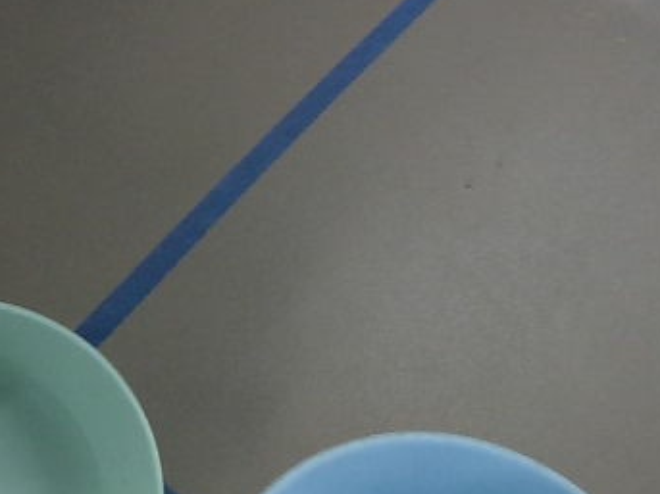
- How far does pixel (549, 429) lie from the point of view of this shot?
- about 37.4 centimeters
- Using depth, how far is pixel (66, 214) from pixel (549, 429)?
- about 21.5 centimeters
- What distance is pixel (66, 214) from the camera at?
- about 31.9 centimeters
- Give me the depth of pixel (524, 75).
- about 41.9 centimeters
